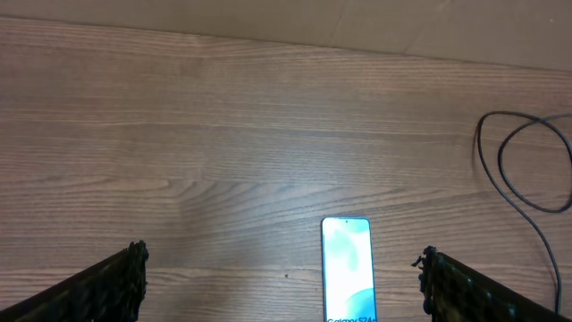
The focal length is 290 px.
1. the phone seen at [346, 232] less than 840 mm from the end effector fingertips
Yes.
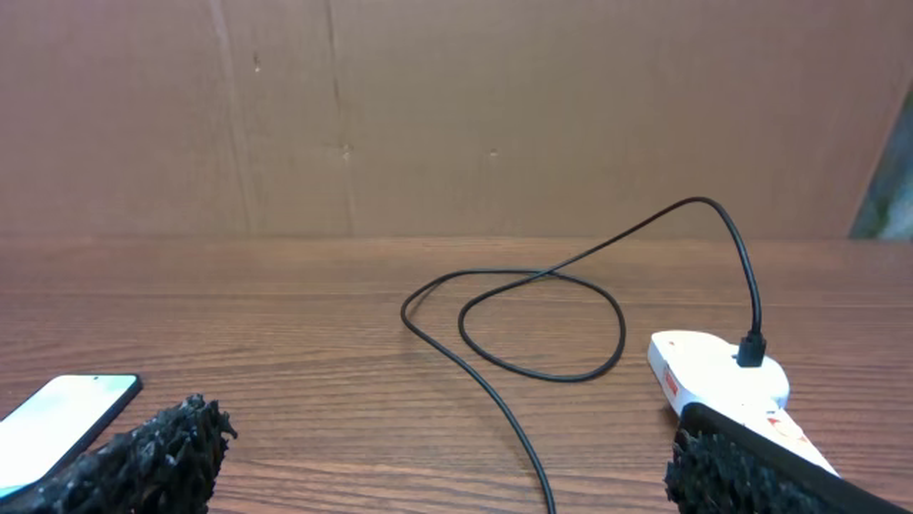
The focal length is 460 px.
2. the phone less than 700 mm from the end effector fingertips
Yes.
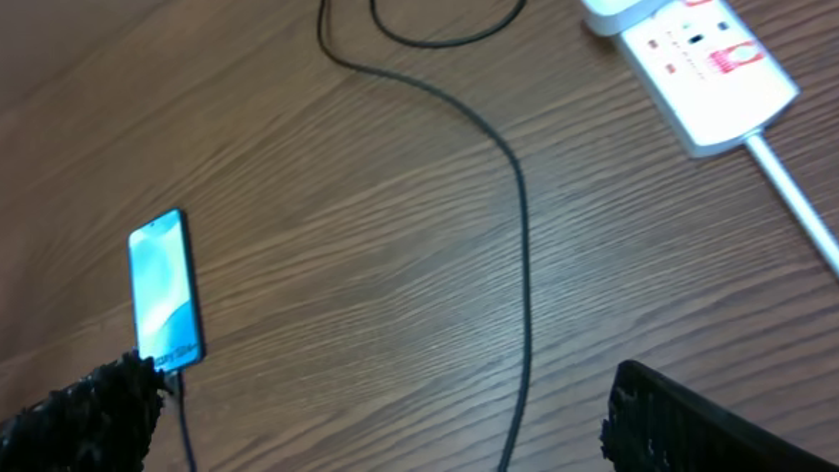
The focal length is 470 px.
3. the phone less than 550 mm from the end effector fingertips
Yes.
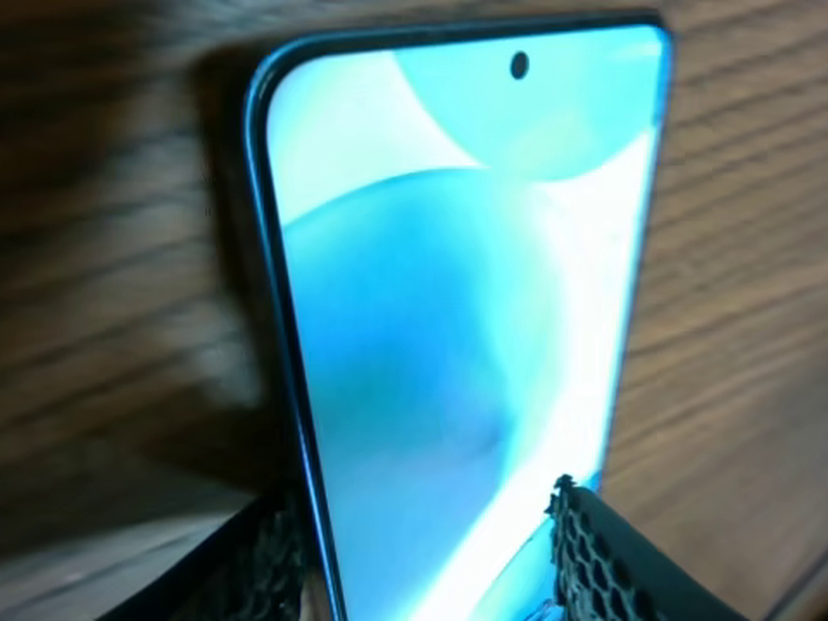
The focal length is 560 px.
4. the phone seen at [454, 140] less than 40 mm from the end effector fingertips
No.
